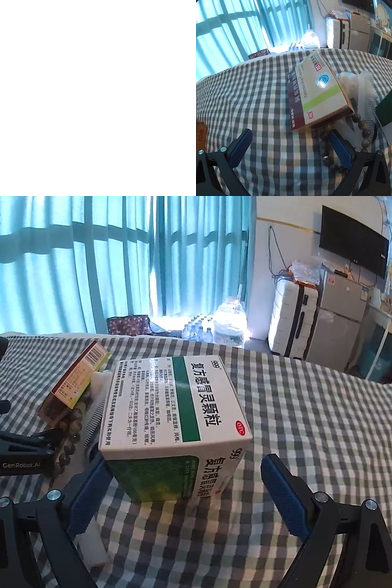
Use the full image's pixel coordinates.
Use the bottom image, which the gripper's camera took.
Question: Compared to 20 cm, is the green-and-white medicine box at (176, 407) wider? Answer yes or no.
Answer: No.

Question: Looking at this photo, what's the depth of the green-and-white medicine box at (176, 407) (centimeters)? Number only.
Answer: 10.7

